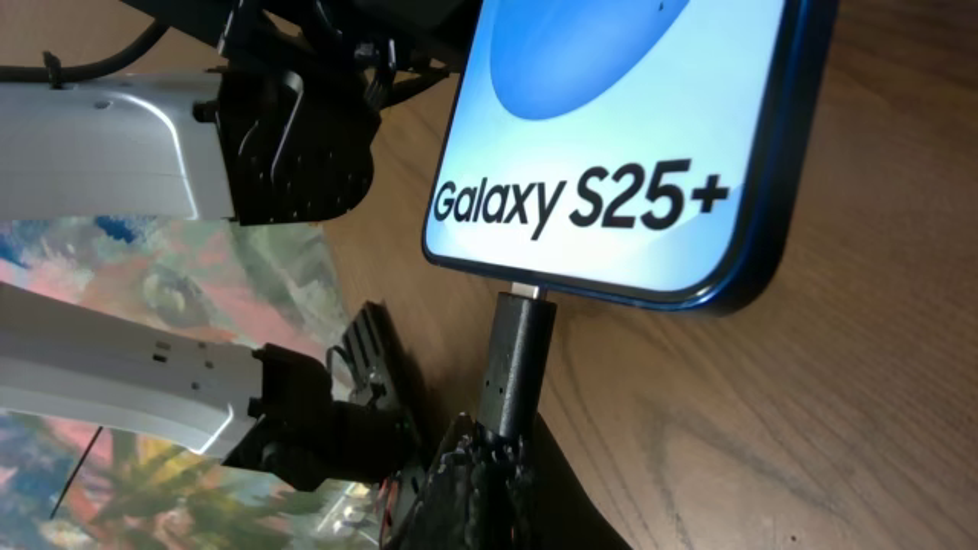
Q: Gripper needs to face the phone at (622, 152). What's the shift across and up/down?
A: 0.020 m right / 0.058 m up
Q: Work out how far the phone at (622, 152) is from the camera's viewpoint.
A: 0.070 m
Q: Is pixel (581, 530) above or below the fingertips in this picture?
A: below
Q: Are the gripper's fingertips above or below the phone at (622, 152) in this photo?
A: below
